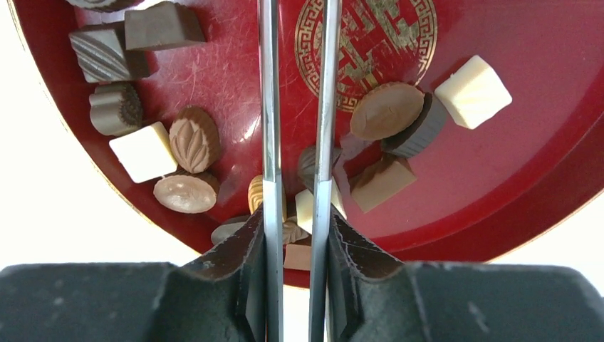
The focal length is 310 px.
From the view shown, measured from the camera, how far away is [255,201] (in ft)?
0.549

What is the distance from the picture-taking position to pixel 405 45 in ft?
0.500

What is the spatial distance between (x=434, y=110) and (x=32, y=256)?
289 millimetres

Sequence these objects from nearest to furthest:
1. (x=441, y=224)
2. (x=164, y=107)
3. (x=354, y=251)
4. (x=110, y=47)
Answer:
(x=354, y=251) < (x=110, y=47) < (x=164, y=107) < (x=441, y=224)

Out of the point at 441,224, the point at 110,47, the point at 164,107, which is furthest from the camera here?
the point at 441,224

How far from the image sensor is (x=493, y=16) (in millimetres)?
147

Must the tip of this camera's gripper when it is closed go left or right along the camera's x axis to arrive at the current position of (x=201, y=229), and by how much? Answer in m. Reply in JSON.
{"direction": "left", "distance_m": 0.061}

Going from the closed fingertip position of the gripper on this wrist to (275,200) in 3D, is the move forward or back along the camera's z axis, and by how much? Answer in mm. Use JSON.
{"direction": "back", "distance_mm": 52}

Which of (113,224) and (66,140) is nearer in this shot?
(66,140)

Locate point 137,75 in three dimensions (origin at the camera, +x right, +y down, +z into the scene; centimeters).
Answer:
(-8.0, -4.7, 15.0)

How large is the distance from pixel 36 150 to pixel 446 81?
9.40 inches

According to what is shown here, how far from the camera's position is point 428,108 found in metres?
0.147

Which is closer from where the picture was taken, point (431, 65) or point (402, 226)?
point (431, 65)

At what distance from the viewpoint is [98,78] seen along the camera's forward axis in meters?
0.145

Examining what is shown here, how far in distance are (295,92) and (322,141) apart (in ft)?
0.256

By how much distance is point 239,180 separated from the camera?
18.7cm

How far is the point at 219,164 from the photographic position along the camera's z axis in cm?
18.2

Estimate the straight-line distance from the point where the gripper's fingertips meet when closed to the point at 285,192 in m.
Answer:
0.041

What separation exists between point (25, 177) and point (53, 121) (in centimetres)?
4.8

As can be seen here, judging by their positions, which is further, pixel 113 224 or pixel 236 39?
pixel 113 224

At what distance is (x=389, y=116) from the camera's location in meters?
0.152

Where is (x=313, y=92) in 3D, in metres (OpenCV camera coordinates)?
(0.007, -0.042, 0.163)

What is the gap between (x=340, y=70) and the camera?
158mm

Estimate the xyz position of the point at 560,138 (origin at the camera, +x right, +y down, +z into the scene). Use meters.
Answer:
(0.151, -0.019, 0.177)

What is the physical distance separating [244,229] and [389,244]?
14.6 cm

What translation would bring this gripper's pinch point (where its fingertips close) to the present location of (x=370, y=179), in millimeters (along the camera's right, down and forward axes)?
(40, -12, 20)

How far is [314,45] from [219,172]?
0.295 ft
